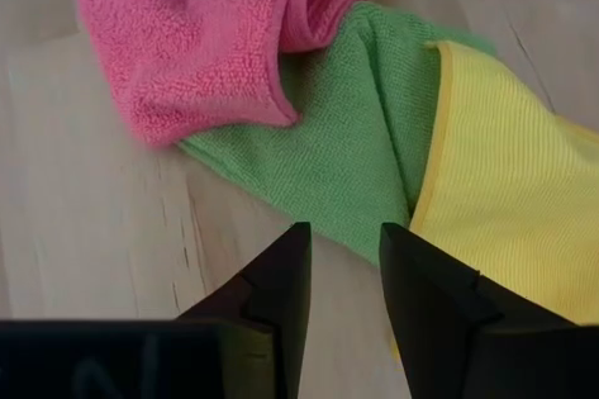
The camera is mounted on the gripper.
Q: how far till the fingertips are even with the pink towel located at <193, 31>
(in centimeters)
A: Close to 12 cm.
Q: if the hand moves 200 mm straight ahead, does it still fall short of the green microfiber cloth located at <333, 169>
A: no
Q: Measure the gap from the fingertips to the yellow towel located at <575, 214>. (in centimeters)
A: It's 14 cm.
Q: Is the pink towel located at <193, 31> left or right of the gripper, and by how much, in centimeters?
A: I'd say 7 cm left.
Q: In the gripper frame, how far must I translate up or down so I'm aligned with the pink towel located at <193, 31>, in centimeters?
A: Move 5 cm up.
